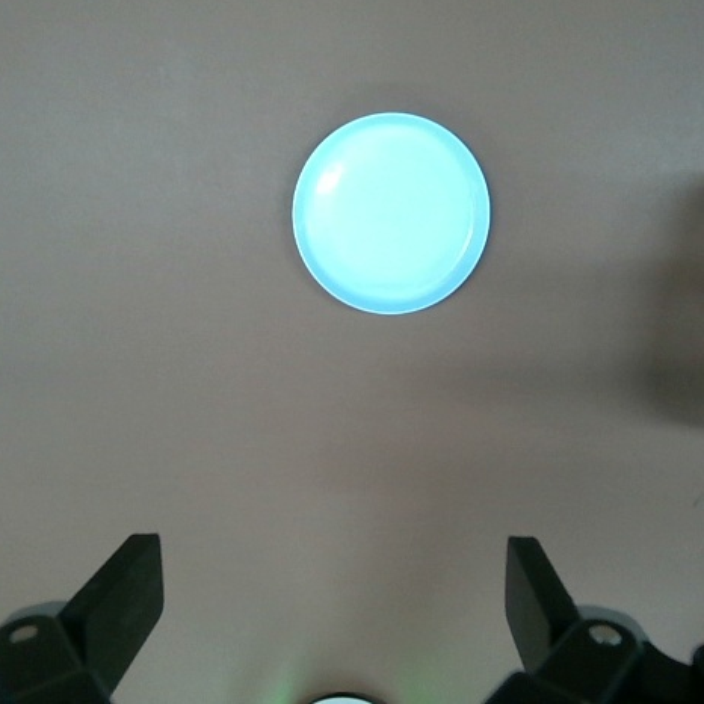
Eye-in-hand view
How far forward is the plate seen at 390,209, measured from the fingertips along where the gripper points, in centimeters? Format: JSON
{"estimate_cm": 40.8}
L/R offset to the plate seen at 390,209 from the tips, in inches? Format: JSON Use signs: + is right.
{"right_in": 1.1}
